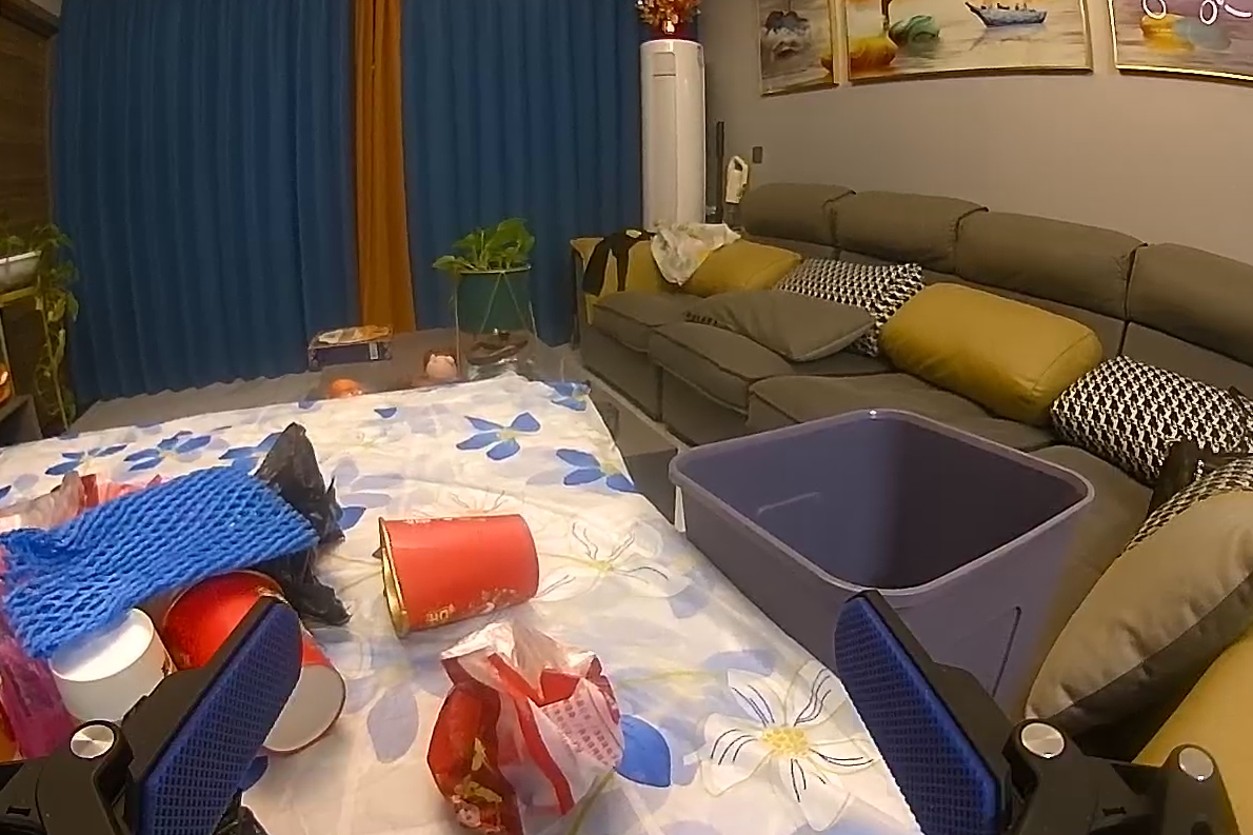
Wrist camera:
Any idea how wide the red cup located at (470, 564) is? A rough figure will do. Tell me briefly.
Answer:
About 6 cm, judging by the image.
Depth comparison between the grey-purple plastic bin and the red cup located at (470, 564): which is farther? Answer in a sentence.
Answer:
I think the grey-purple plastic bin.
